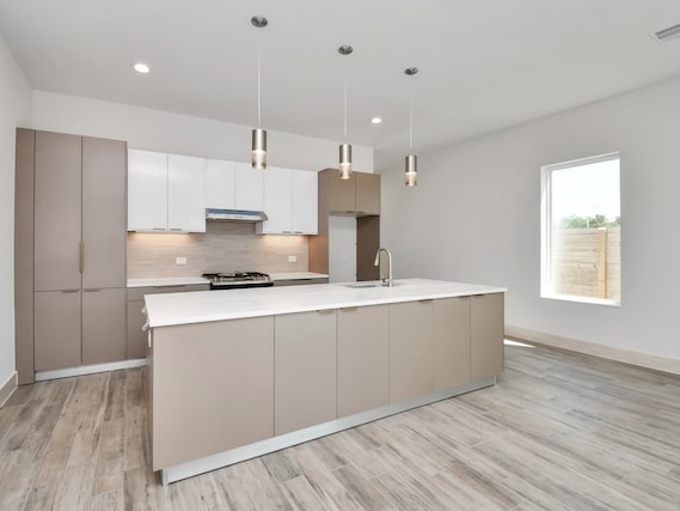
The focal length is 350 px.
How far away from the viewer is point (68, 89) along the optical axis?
355 centimetres

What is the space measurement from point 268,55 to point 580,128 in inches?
145

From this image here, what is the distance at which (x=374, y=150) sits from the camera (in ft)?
20.0

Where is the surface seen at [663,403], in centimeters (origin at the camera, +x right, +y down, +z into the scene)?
(258, 118, 290)

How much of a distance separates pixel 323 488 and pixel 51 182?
3.52m

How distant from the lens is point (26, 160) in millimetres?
3051

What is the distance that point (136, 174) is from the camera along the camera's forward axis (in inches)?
146

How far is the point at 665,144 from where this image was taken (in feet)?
11.8

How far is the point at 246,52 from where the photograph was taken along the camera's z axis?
293 centimetres

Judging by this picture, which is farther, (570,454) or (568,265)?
(568,265)

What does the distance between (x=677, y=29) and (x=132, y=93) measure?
4898 millimetres

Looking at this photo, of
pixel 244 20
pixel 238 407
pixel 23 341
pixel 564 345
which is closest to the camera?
pixel 238 407

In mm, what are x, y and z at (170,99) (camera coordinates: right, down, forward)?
(-1941, -1770, 3861)

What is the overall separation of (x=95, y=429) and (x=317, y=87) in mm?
3547

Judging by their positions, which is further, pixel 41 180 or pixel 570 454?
pixel 41 180

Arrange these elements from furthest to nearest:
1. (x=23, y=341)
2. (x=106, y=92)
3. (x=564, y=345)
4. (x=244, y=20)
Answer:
(x=564, y=345)
(x=106, y=92)
(x=23, y=341)
(x=244, y=20)

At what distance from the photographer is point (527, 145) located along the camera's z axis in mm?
4764

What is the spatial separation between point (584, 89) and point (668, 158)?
41.3 inches

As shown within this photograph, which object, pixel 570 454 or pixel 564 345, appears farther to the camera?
pixel 564 345

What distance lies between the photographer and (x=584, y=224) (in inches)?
171

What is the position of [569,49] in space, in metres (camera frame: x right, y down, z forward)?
(1.90, -1.71, 2.99)

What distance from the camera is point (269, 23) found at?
257 cm

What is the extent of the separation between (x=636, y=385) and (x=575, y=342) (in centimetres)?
103
